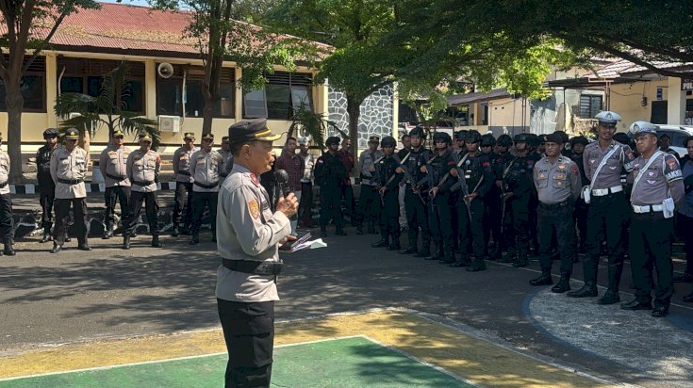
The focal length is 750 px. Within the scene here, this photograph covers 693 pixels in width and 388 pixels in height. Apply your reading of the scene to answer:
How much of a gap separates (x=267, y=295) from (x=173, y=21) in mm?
24189

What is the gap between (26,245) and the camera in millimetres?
13335

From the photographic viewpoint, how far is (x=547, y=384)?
594 centimetres

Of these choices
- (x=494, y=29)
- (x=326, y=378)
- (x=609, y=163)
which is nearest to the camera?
(x=326, y=378)

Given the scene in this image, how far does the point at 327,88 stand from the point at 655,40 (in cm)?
1758

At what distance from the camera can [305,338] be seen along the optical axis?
7189 mm

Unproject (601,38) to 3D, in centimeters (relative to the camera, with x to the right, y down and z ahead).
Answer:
(386, -237, 1135)

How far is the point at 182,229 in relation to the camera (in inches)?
586

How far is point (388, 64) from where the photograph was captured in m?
14.0

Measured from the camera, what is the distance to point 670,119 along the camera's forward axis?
23.3 m

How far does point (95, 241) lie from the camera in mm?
13837

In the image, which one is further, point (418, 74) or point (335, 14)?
point (335, 14)

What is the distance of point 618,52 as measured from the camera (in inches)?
461

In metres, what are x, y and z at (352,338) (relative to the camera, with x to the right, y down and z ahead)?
(0.05, 1.39, 7.21)

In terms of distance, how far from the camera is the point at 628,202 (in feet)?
30.5

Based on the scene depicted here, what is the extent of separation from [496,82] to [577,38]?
821 cm

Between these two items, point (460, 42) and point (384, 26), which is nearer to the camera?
point (460, 42)

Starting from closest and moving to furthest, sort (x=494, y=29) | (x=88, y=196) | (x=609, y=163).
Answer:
(x=609, y=163) → (x=494, y=29) → (x=88, y=196)

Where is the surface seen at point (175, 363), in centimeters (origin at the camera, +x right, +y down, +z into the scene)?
(-144, 143, 630)

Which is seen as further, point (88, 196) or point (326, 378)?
point (88, 196)

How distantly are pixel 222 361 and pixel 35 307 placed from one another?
3.40m

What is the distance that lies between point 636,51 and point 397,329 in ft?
30.0

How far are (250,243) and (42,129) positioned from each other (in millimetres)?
20534
